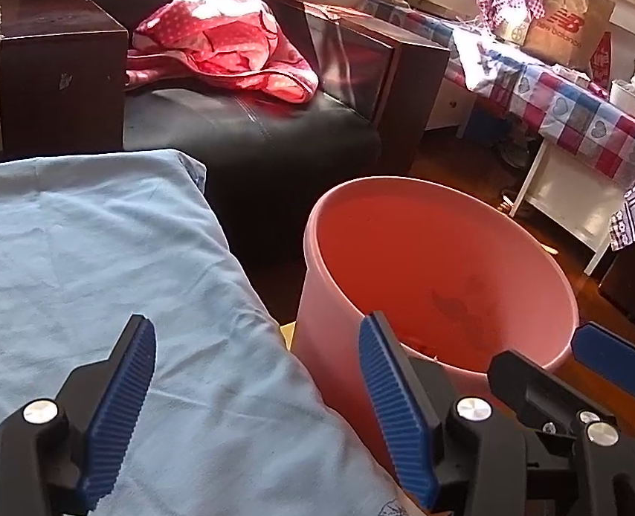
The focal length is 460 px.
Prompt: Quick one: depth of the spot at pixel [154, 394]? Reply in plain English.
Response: The spot at pixel [154, 394] sits 23.2 centimetres from the camera.

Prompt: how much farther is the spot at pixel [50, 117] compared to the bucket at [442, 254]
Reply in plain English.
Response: The distance from the camera to the spot at pixel [50, 117] minus the distance to the bucket at [442, 254] comes out to 7.8 centimetres.

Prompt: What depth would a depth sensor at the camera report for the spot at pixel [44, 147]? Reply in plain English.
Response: The camera is separated from the spot at pixel [44, 147] by 54.1 centimetres.

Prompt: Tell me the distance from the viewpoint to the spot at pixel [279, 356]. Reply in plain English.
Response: From the viewpoint of this photo, the spot at pixel [279, 356] is 26.2 centimetres away.

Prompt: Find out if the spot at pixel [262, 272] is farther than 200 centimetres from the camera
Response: Nope

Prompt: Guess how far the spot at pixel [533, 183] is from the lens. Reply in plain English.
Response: The spot at pixel [533, 183] appears at a camera distance of 147.8 centimetres.

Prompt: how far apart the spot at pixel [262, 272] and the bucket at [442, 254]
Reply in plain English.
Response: The distance from the spot at pixel [262, 272] to the bucket at [442, 254] is 57.4 centimetres.

